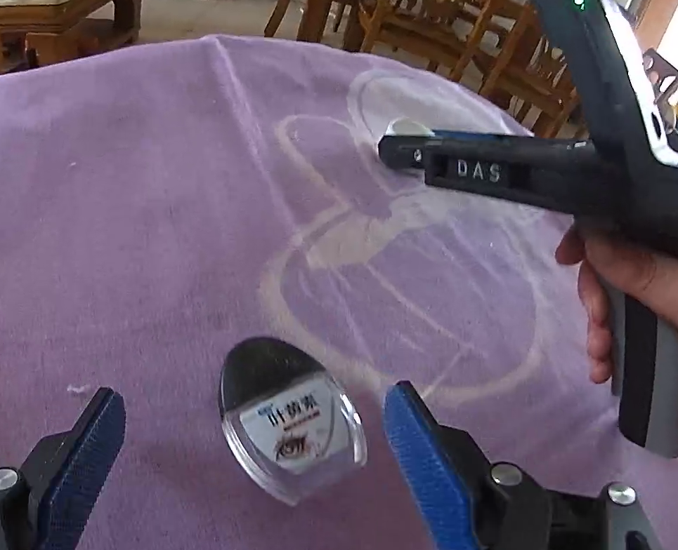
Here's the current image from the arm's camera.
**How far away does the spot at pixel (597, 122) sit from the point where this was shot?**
around 12.0 cm

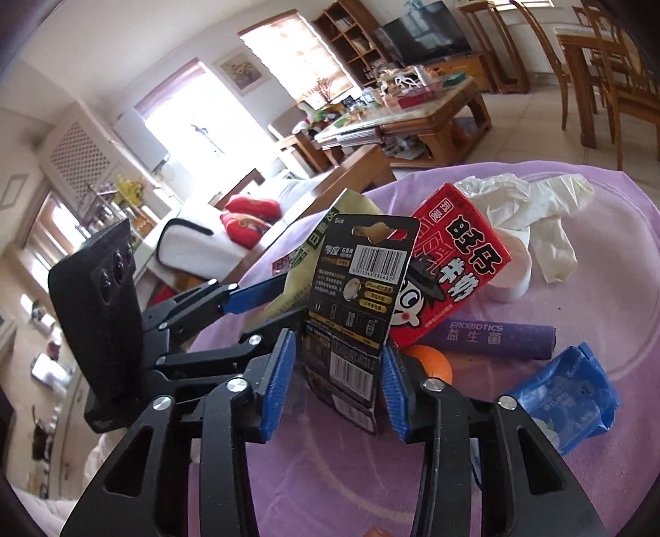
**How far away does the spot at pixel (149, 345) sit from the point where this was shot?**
around 11.7 cm

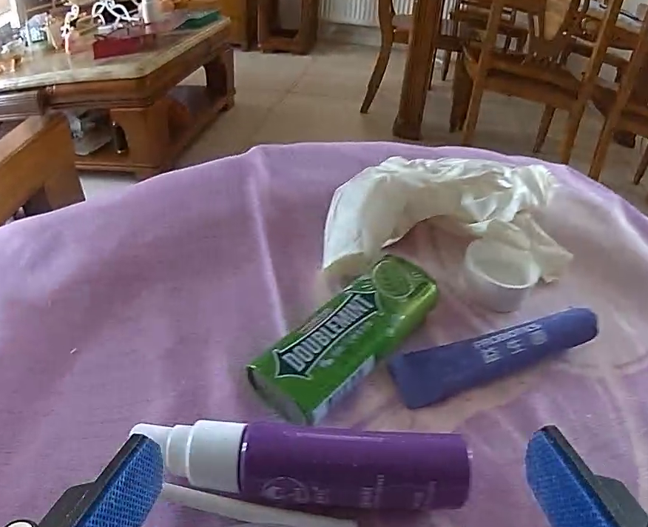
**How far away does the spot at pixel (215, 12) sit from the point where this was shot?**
around 182.3 cm

